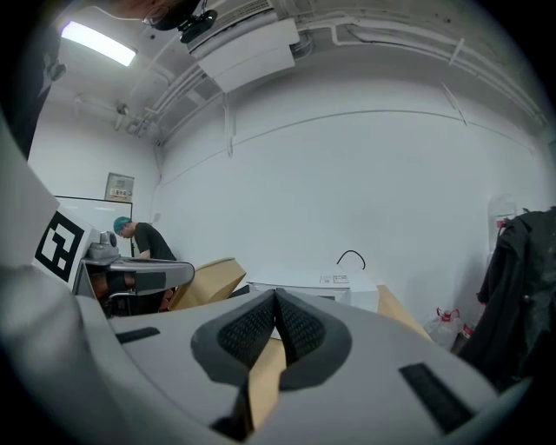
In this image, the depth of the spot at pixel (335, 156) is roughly 863 mm.
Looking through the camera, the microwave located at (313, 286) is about 370 mm away.
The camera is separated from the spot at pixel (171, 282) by 131 mm.
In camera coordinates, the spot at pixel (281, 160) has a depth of 1001 mm.
